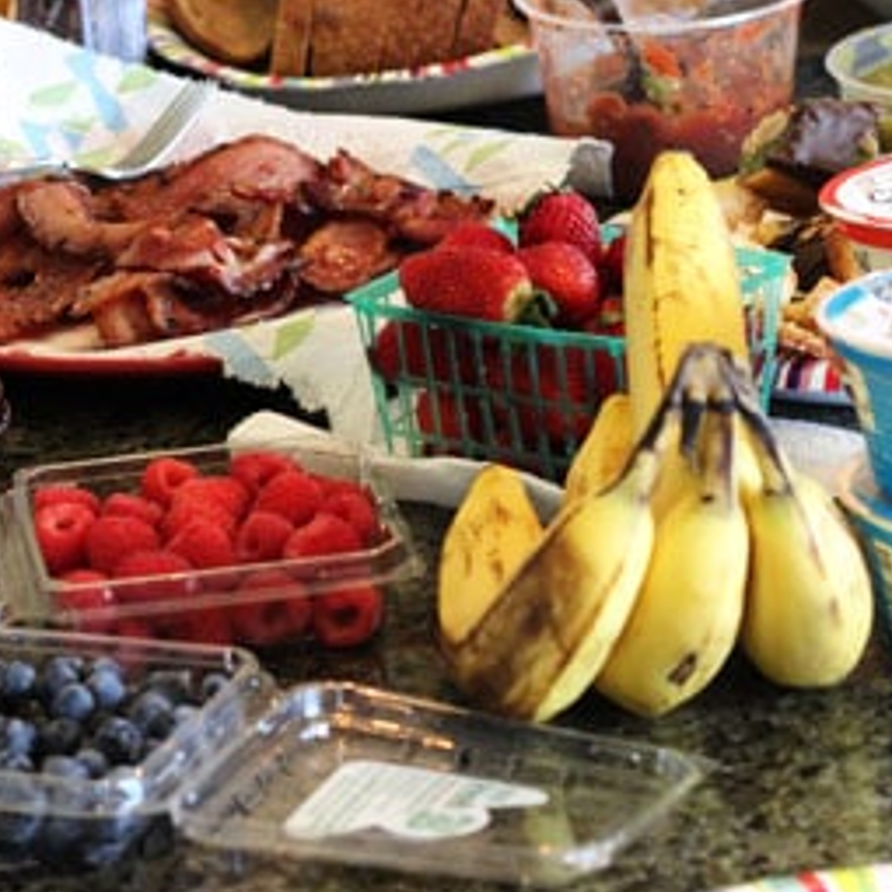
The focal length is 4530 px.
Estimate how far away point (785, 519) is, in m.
1.280
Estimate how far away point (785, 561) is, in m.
1.283
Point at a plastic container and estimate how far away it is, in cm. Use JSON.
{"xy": [232, 767], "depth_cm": 127.1}
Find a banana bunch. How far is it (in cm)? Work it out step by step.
Position in the image: (655, 512)
Endpoints: (606, 694), (697, 162)
Size in pixels = sqrt((697 - 606)**2 + (694 - 162)**2) = 540 px
Real size ~ 15.3 cm
Distance = focal length * real size / size in pixels = 4530 * 15.3 / 540 = 128.3 cm
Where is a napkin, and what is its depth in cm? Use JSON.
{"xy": [85, 117], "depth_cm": 175.0}
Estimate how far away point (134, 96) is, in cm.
176.2
